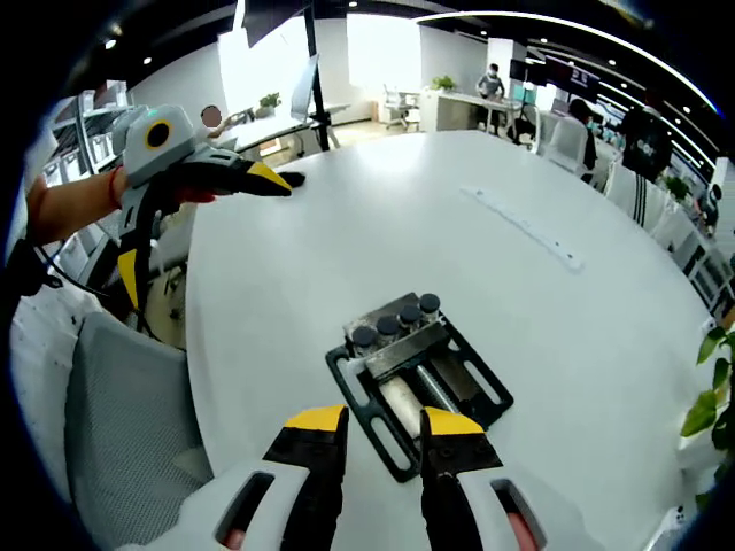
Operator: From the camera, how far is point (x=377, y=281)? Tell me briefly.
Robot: The photo places point (x=377, y=281) at a depth of 0.31 meters.
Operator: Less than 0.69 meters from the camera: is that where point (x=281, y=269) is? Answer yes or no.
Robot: yes
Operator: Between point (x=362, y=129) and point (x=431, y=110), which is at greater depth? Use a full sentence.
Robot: Between point (x=362, y=129) and point (x=431, y=110), the one lying at greater depth is point (x=362, y=129).
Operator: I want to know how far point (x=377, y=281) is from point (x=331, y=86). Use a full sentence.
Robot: The actual distance between point (x=377, y=281) and point (x=331, y=86) is close to 4.71 meters.
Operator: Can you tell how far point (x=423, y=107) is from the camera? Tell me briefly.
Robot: The z-distance from the camera to point (x=423, y=107) is 2.98 meters.
